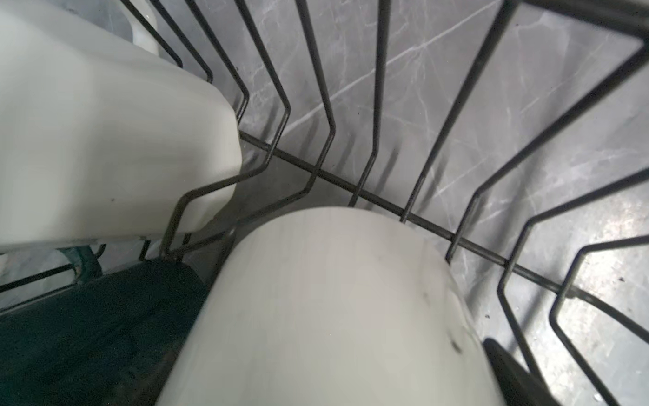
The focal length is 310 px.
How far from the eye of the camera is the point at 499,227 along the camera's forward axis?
16.1cm

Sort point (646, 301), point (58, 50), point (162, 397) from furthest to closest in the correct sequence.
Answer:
point (646, 301)
point (58, 50)
point (162, 397)

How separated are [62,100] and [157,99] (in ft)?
0.096

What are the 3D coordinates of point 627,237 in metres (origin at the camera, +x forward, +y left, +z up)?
(0.146, -0.147, -0.015)

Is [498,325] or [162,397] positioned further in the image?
[498,325]

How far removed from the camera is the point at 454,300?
7.8 cm

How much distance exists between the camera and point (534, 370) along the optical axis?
0.161 meters

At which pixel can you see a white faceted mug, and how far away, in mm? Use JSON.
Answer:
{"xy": [54, 115], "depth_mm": 96}

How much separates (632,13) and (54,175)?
0.147m

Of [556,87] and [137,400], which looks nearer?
[137,400]

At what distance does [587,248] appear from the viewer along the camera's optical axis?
15.1cm

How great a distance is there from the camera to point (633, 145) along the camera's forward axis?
0.465 ft

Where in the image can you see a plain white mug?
[335, 332]

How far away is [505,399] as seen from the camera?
0.251 feet

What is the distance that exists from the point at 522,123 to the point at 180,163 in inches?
6.48

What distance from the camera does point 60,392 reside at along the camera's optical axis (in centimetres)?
11.3

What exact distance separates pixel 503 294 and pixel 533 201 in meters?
0.048

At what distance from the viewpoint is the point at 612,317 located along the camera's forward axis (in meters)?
0.151

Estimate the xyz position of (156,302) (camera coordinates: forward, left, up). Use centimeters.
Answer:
(15.8, 8.1, -4.4)
